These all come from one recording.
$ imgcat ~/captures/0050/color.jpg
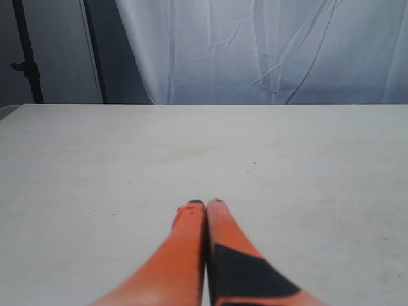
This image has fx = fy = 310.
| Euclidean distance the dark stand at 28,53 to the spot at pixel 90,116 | 0.228 m |
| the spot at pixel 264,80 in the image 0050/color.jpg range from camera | 0.731 m |
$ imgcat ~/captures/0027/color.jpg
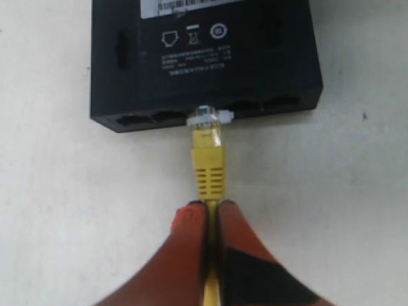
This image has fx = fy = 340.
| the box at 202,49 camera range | 0.116 m |
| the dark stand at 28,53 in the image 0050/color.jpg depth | 0.713 m |
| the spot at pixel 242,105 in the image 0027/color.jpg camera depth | 0.117 m |
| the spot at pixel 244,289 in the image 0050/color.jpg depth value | 0.064 m |
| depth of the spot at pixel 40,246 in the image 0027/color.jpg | 0.145 m |
